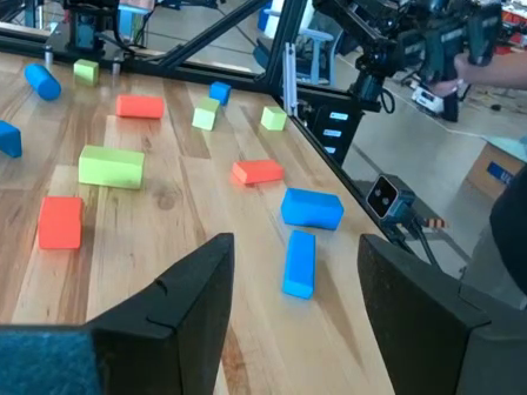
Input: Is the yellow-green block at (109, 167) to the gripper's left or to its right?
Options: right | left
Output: left
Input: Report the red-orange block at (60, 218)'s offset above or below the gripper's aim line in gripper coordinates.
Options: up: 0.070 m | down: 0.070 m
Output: down: 0.070 m
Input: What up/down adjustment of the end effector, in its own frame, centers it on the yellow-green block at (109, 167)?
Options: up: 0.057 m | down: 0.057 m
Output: down: 0.057 m
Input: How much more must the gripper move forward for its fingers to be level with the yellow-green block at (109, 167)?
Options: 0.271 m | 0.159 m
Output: 0.271 m
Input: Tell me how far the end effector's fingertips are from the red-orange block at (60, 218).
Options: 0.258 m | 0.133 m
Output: 0.258 m
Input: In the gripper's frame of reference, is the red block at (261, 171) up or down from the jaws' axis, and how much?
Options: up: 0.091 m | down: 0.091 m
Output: down: 0.091 m
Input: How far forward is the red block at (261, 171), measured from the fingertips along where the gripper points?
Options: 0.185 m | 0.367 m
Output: 0.367 m
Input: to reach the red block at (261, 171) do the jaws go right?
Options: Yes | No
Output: No
